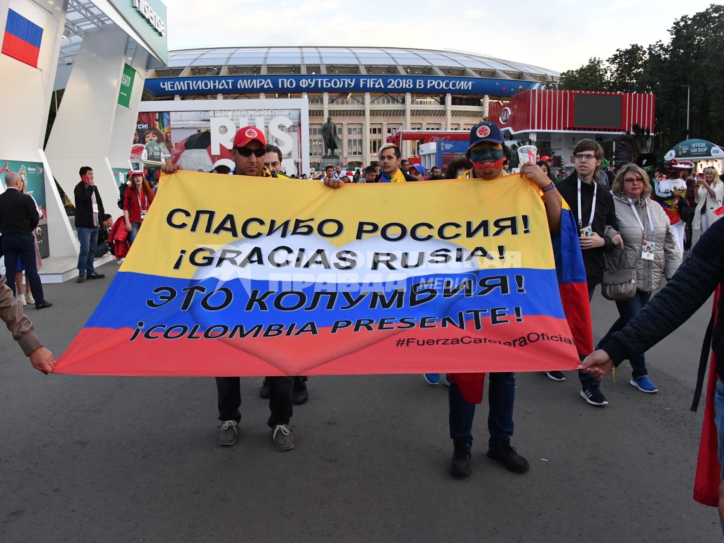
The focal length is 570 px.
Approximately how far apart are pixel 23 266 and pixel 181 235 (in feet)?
19.2

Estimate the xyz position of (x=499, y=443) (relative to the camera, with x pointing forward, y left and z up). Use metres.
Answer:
(3.43, -0.83, -1.04)

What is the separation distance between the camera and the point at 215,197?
3.52m

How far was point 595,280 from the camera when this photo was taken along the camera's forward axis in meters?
4.55

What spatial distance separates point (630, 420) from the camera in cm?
410

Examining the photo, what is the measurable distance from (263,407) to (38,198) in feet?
30.8

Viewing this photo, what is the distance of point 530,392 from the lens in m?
4.73

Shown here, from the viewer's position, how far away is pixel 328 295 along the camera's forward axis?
3.23 metres

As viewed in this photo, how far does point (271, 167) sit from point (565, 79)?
50005mm

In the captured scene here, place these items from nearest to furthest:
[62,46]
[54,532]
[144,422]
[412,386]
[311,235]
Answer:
[54,532] → [311,235] → [144,422] → [412,386] → [62,46]

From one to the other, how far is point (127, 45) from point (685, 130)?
3727cm

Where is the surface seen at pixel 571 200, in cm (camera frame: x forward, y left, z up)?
(451, -166, 57)

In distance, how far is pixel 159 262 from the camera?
10.7ft

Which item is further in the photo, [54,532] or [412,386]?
[412,386]

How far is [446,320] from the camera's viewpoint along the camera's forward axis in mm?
3068

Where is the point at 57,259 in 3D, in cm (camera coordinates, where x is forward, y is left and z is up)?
(1168, 631, 24)

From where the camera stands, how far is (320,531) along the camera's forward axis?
2.77 metres

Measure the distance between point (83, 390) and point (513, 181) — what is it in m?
3.87

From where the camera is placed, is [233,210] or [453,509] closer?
[453,509]

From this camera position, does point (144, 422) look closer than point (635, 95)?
Yes

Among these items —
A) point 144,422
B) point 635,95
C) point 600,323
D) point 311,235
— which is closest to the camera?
point 311,235

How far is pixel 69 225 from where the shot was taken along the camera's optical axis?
12102mm

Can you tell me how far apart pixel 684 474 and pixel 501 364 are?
1403mm
